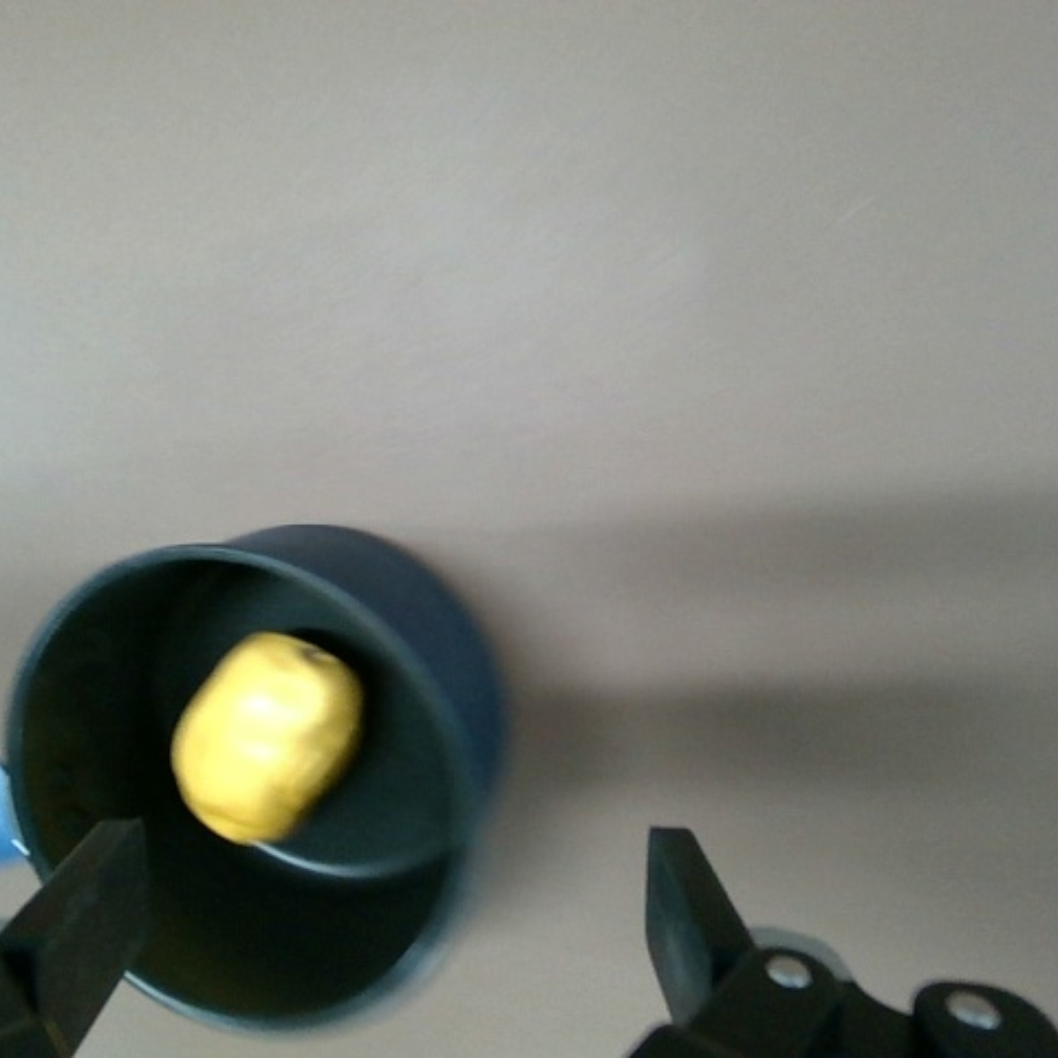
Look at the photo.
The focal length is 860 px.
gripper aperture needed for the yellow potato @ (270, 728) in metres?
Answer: 0.062
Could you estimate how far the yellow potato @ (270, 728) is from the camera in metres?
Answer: 0.313
